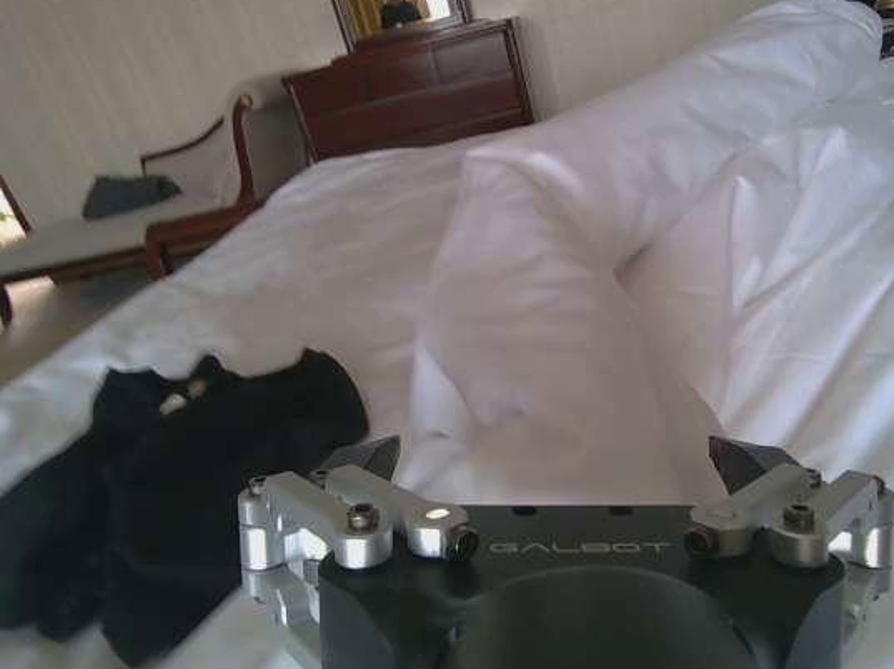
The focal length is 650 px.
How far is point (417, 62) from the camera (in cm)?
313.0
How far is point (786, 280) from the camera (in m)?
0.45
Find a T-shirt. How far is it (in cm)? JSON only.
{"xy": [168, 463], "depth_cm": 47.0}
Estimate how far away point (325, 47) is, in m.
3.57
